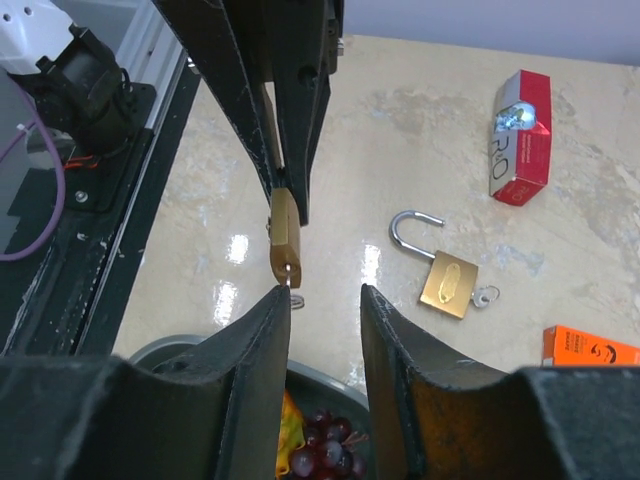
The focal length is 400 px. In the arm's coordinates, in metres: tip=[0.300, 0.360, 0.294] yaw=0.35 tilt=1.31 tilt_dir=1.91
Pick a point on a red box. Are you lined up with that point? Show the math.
Red box: at (521, 144)
Where the gripper would land if it went straight down: (313, 370)
Error right in the picture ≈ 0.250 m
Error up in the picture ≈ 0.267 m
Picture right, in the arm's axes = (cos(yaw), sin(yaw)) = (cos(0.35), sin(0.35)) = (0.939, 0.343)
Picture up, in the arm's axes = (-sin(yaw), cos(yaw)) = (-0.343, 0.939)
Move = error right · picture right + error up · picture up = 0.250 · (0.939, 0.343) + 0.267 · (-0.343, 0.939) = (0.143, 0.336) m
Target = tip + move = (0.300, 0.360) + (0.143, 0.336) = (0.443, 0.696) m
Distance to move = √(0.143² + 0.336²) = 0.365 m
Lined up (within 0.02 m)? 0.365 ≥ 0.02, so no
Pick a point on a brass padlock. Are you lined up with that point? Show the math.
Brass padlock: at (450, 289)
Where the gripper would land if it went straight down: (313, 370)
Error right in the picture ≈ 0.148 m
Error up in the picture ≈ 0.092 m
Picture right, in the arm's axes = (cos(yaw), sin(yaw)) = (cos(0.35), sin(0.35)) = (0.939, 0.343)
Picture up, in the arm's axes = (-sin(yaw), cos(yaw)) = (-0.343, 0.939)
Move = error right · picture right + error up · picture up = 0.148 · (0.939, 0.343) + 0.092 · (-0.343, 0.939) = (0.107, 0.137) m
Target = tip + move = (0.300, 0.360) + (0.107, 0.137) = (0.407, 0.497) m
Distance to move = √(0.107² + 0.137²) = 0.174 m
Lined up (within 0.02 m)? 0.174 ≥ 0.02, so no
